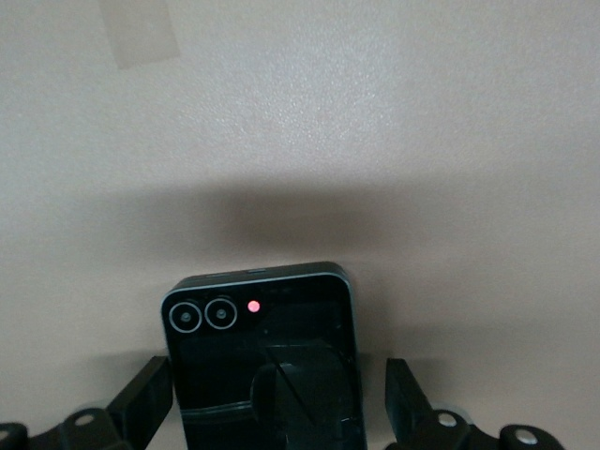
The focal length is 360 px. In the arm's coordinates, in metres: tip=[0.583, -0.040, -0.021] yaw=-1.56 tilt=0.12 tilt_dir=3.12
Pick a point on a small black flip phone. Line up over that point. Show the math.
Small black flip phone: at (262, 366)
Spot straight below the gripper: (280, 366)
Gap right in the picture ≈ -0.005 m
Gap up in the picture ≈ 0.017 m
Picture right, in the arm's axes = (cos(yaw), sin(yaw)) = (cos(-1.56), sin(-1.56)) = (0.011, -1.000)
Picture up, in the arm's axes = (-sin(yaw), cos(yaw)) = (1.000, 0.011)
Move = gap right × picture right + gap up × picture up = -0.005 × (0.011, -1.000) + 0.017 × (1.000, 0.011) = (0.017, 0.005) m
Goal = tip + move = (0.583, -0.040) + (0.017, 0.005) = (0.600, -0.035) m
Distance to move = √(0.017² + 0.005²) = 0.018 m
Lined up to begin with (within 0.02 m)? 0.018 < 0.02, so yes
